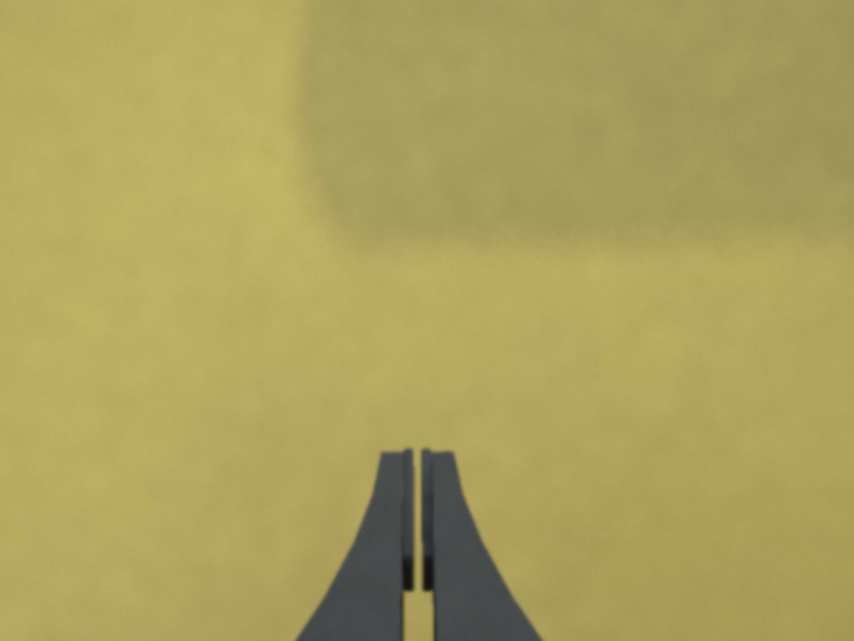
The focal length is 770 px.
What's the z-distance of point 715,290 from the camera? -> 150 millimeters
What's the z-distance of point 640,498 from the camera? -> 145 millimeters
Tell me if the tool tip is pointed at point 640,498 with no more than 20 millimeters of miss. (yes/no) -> no
